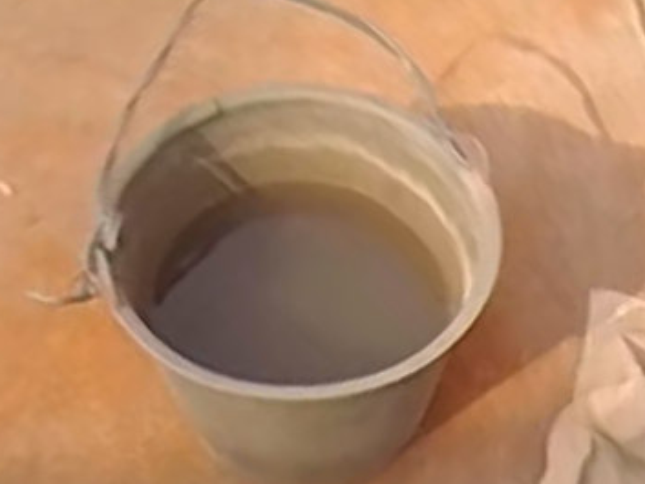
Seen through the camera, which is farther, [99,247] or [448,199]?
[448,199]

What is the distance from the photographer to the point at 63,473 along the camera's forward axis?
1.02m

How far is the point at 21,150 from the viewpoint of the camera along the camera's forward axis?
4.157 ft

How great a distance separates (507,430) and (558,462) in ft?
0.23

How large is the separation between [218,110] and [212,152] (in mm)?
34

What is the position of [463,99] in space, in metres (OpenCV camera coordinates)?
(0.144, -0.146, 1.264)

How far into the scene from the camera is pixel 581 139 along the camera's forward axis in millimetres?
1244

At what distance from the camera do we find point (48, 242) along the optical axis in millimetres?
1167

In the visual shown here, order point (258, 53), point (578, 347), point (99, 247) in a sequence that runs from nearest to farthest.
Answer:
1. point (99, 247)
2. point (578, 347)
3. point (258, 53)

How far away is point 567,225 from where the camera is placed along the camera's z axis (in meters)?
1.18

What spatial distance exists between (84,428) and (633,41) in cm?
72.3

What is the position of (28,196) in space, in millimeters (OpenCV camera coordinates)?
(-281, -44, 1197)

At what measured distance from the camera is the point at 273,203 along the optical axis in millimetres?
1064

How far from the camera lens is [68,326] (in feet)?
3.63

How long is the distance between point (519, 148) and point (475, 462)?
0.36 metres

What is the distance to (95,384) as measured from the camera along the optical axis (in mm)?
1071

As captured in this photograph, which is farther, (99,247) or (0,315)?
(0,315)

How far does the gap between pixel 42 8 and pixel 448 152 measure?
1.985 ft

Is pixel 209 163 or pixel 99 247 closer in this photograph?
pixel 99 247

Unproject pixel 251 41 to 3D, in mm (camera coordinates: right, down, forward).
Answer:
(-75, -212, 1313)

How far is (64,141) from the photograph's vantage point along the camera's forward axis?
1271 millimetres

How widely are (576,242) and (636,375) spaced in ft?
0.62

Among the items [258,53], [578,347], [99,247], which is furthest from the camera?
[258,53]
